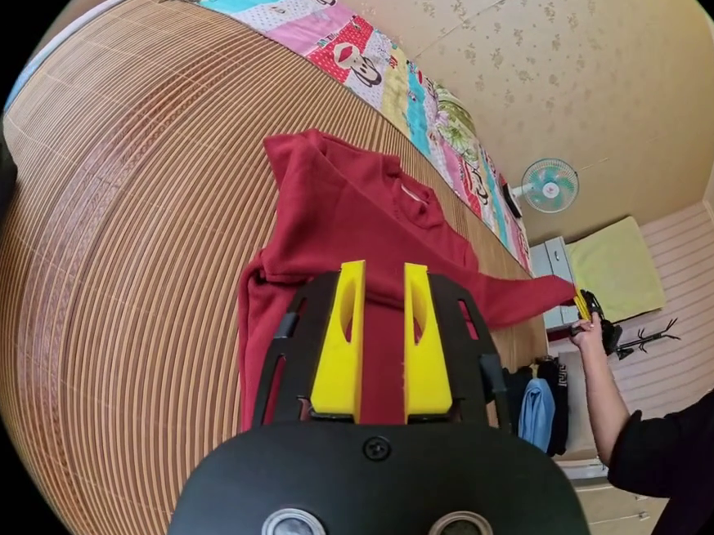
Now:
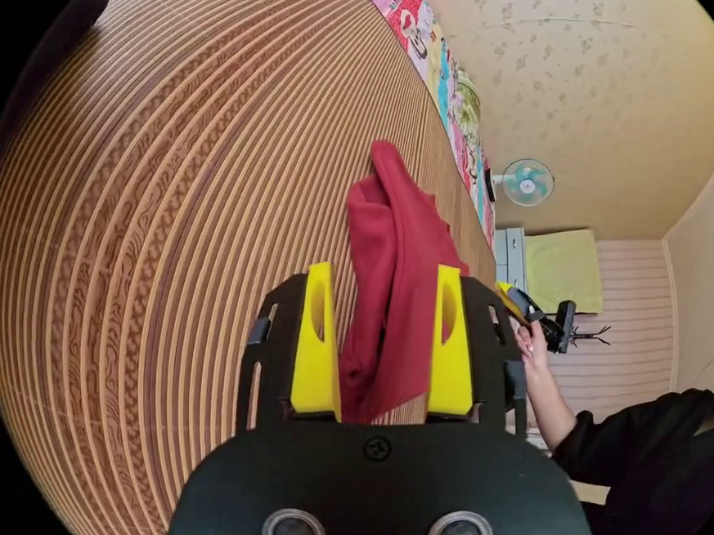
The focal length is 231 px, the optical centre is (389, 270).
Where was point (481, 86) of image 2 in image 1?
[467, 97]
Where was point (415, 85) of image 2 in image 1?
[361, 113]
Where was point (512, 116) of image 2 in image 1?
[510, 119]
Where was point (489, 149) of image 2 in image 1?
[499, 163]
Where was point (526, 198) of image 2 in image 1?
[554, 203]
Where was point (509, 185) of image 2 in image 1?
[531, 194]
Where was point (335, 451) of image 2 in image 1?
on the gripper
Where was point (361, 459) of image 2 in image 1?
on the gripper
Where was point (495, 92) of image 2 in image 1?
[483, 100]
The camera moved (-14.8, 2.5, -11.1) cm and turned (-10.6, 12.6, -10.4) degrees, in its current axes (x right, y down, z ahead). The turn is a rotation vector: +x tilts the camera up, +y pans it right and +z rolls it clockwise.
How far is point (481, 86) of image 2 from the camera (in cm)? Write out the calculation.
In image 1: (467, 97)
Lens distortion: too large to triangulate
Estimated depth ≈ 107.0 cm
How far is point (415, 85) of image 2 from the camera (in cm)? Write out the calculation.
In image 1: (361, 113)
Lens distortion: too large to triangulate
Estimated depth ≈ 45.3 cm
